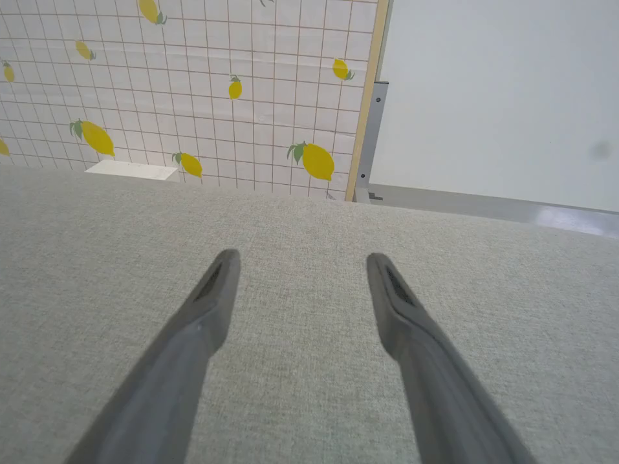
Input: Tell me the distance from the viewpoint to the point at (586,204).
A) 1.972 m
B) 0.972 m
Output: B) 0.972 m
Input: Tell me the distance from the viewpoint to the point at (351,76).
A) 0.438 m
B) 0.665 m
Output: B) 0.665 m
Input: Tell me the distance from the viewpoint to the point at (507,232).
A) 0.413 m
B) 0.290 m
Output: B) 0.290 m
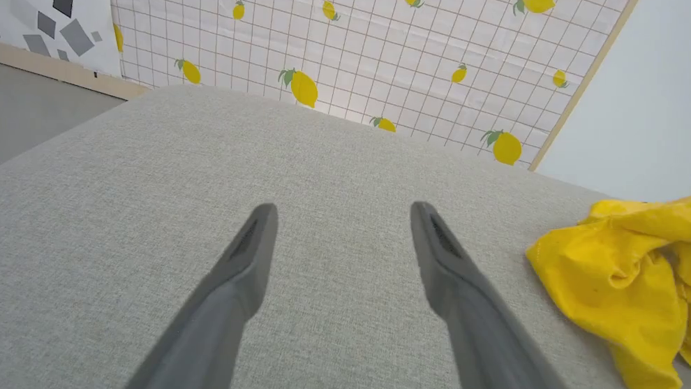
Input: Tell me the distance from the viewpoint to the point at (566,133).
A) 1.677 m
B) 1.068 m
Output: B) 1.068 m
Input: Tell me the distance from the viewpoint to the point at (114,87).
A) 1.032 m
B) 0.559 m
C) 0.303 m
D) 1.902 m
Output: A) 1.032 m
Input: Tell me the distance from the viewpoint to the point at (163,70).
A) 1.466 m
B) 0.974 m
Output: B) 0.974 m
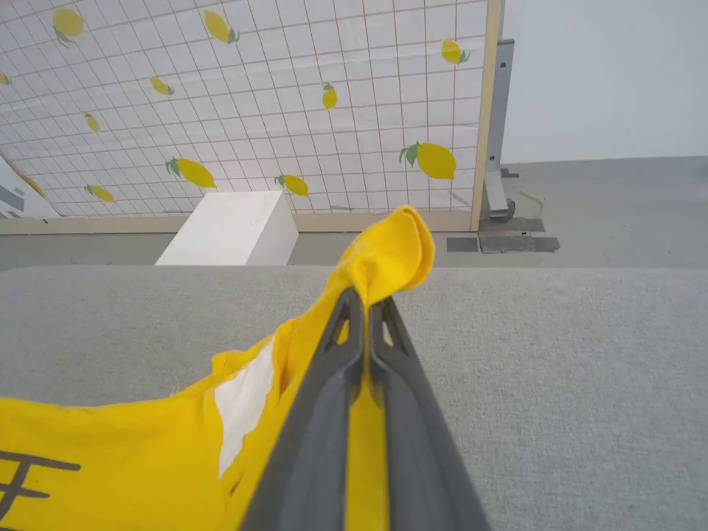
Input: Tell me the distance from the viewpoint to the point at (237,82).
A) 0.706 m
B) 1.337 m
Output: A) 0.706 m
Input: Tell me the distance from the viewpoint to the point at (141,64).
A) 0.417 m
B) 0.709 m
Output: B) 0.709 m
Input: Tell me the distance from the viewpoint to the point at (523,357).
A) 0.146 m
B) 0.492 m
C) 0.268 m
D) 0.904 m
Output: C) 0.268 m
